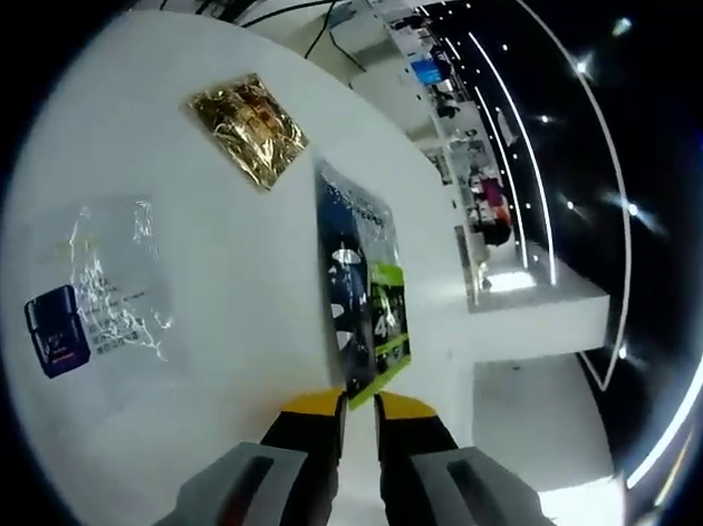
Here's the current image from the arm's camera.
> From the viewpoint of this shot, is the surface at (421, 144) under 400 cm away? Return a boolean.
true
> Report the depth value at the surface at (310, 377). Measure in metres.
0.106 m
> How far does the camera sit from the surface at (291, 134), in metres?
0.124 m
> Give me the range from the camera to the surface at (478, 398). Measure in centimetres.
227.1 cm
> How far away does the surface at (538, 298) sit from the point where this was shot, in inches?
82.3 in
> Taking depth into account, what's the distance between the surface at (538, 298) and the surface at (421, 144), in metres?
2.391 m
